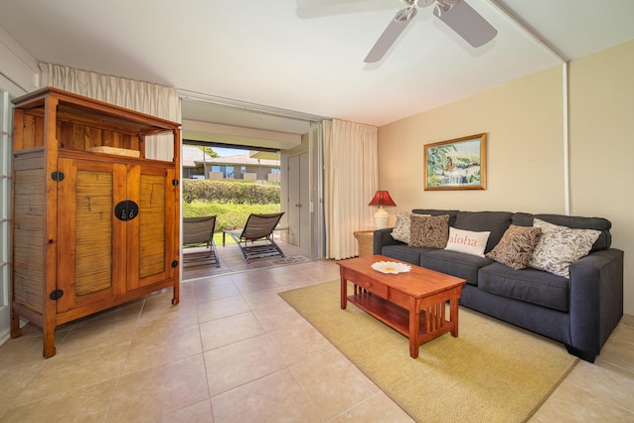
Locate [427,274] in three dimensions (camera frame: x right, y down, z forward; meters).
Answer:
(0.91, 0.52, 2.05)

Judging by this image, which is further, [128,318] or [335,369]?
[128,318]

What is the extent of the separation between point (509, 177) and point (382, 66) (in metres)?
1.99

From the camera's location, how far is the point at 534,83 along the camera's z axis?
269 cm

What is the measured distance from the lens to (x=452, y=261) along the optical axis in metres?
2.43

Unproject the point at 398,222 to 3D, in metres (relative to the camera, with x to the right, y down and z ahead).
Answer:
(1.12, 0.16, 3.38)

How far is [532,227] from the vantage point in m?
2.23

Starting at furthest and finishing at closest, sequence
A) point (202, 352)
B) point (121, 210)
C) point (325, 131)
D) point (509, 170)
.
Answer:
point (325, 131) → point (509, 170) → point (121, 210) → point (202, 352)

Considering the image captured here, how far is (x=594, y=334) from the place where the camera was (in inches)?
61.2

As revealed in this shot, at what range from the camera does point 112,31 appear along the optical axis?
78.8 inches

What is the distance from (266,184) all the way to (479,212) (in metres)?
5.48

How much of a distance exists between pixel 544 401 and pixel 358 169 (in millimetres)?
3647

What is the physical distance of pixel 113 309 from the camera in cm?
241

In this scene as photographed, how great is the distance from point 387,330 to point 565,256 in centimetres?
147

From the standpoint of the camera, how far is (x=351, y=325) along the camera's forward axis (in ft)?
6.86

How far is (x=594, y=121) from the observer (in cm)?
232

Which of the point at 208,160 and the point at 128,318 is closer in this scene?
the point at 128,318

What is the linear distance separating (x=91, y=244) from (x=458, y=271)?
10.3ft

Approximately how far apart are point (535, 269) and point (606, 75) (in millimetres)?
1913

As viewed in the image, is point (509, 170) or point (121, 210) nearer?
point (121, 210)

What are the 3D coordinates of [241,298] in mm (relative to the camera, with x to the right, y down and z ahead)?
(-810, 938, 2673)

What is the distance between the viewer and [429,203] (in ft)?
12.6

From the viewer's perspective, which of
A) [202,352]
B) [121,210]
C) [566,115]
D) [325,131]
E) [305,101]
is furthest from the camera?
[325,131]
